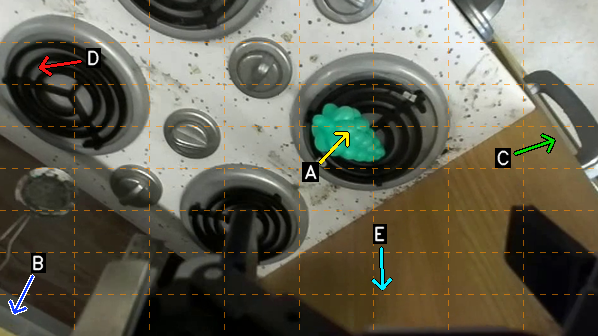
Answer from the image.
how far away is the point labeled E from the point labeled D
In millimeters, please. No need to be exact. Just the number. 346
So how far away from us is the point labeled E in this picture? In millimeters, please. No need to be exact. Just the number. 376
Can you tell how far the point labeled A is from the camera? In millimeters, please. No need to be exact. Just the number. 343
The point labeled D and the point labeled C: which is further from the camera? point labeled D
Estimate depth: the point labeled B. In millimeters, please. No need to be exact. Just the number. 371
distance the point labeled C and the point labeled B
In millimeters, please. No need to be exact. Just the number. 436
